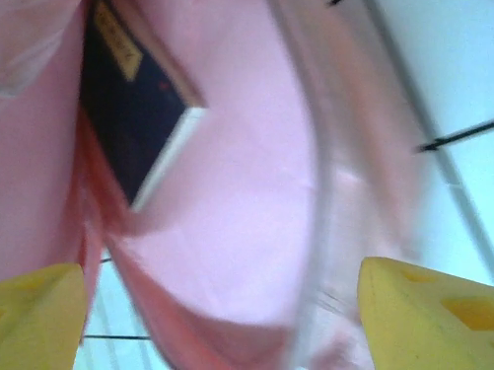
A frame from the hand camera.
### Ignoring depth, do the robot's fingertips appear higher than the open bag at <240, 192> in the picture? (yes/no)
No

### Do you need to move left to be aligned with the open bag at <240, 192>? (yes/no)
No

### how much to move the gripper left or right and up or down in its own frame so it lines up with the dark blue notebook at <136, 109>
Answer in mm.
left by 61 / down by 45

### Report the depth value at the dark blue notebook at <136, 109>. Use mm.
307

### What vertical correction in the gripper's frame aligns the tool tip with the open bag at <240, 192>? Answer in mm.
down by 80

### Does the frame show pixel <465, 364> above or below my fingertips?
Below

